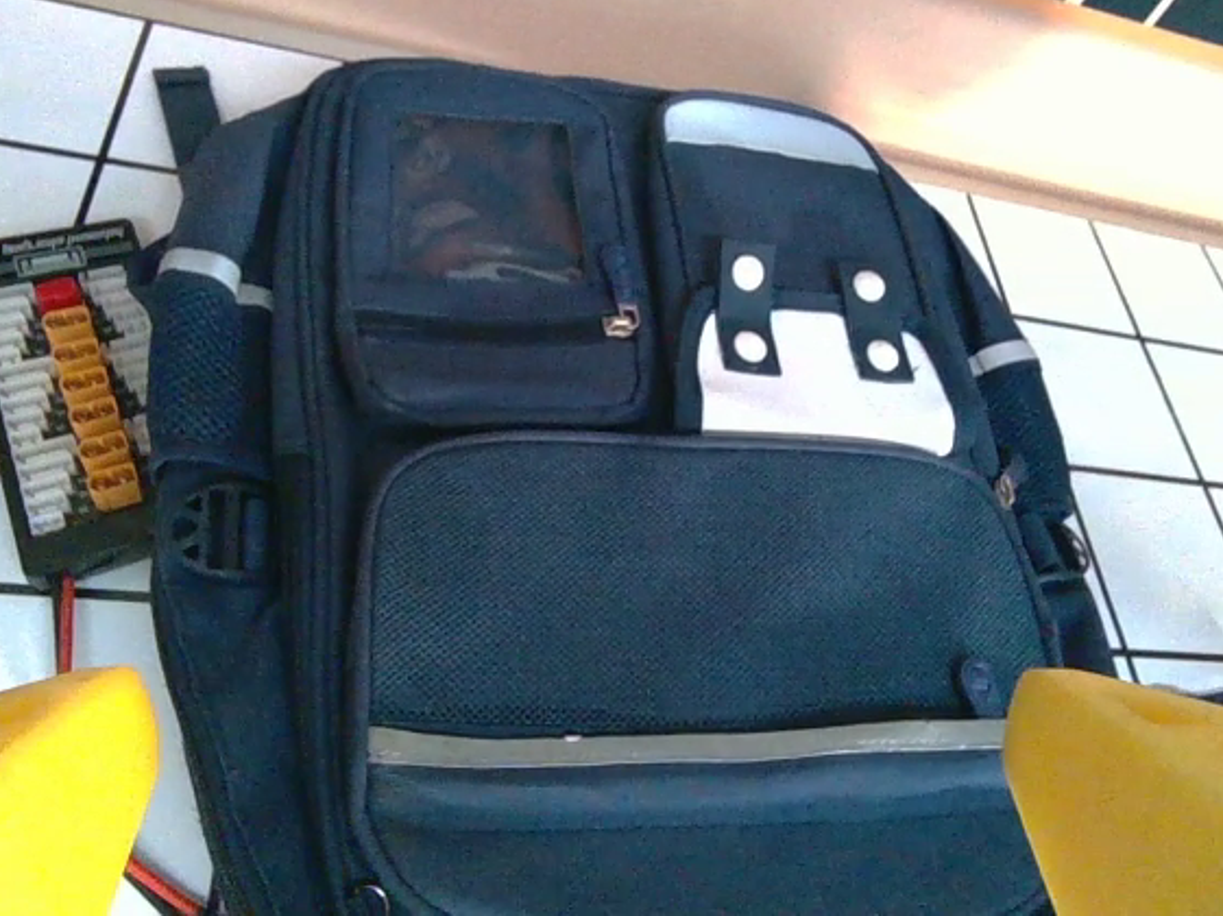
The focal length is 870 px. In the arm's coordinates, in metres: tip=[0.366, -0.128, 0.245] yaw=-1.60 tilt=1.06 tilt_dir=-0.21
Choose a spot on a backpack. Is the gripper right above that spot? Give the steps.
Backpack: at (679, 592)
Spot straight below the gripper: (384, 850)
Offset right in the picture ≈ 0.087 m
Offset up in the picture ≈ 0.078 m
Picture right, in the arm's axes = (cos(yaw), sin(yaw)) = (cos(-1.60), sin(-1.60)) = (-0.029, -1.000)
Picture up, in the arm's axes = (-sin(yaw), cos(yaw)) = (1.000, -0.029)
Move = offset right × picture right + offset up × picture up = 0.087 × (-0.029, -1.000) + 0.078 × (1.000, -0.029) = (0.075, -0.089) m
Goal = tip + move = (0.366, -0.128) + (0.075, -0.089) = (0.441, -0.217) m
Length of the move = √(0.075² + (-0.089)²) = 0.116 m
Lined up (within 0.02 m)? 0.116 ≥ 0.02, so no
